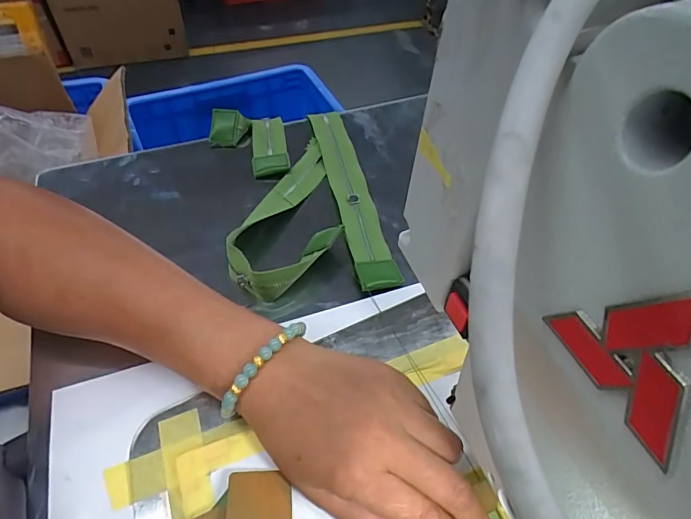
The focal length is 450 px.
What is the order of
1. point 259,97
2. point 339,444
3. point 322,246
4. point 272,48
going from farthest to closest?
point 272,48, point 259,97, point 322,246, point 339,444

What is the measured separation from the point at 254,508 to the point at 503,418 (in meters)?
0.209

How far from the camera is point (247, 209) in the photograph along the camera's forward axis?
395 millimetres

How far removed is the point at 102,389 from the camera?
0.292 m

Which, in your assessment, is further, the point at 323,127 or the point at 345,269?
the point at 323,127

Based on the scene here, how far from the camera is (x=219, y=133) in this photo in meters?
0.443

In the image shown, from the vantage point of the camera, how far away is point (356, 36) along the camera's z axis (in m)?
2.369

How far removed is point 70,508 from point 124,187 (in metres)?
0.256

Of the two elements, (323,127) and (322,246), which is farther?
(323,127)

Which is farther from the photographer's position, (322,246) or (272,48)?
(272,48)

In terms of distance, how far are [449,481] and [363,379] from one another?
0.063 m

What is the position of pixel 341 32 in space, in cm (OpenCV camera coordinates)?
(-1.9, -116.1, 230.1)

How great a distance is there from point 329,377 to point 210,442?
0.091 m

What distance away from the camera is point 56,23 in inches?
71.08

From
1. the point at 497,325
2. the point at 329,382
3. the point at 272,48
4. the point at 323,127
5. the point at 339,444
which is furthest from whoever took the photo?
the point at 272,48

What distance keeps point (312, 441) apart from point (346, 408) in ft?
0.076

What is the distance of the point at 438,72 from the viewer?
14.1cm

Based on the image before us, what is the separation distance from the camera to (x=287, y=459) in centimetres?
23.8

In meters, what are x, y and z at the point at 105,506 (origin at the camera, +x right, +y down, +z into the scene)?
(-0.134, 0.138, 0.251)

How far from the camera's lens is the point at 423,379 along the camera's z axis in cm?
30.1

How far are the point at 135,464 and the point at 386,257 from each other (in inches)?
8.66

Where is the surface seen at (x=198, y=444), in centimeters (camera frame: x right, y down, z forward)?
(-8.8, 11.2, 27.1)

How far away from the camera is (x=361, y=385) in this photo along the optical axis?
23.5cm
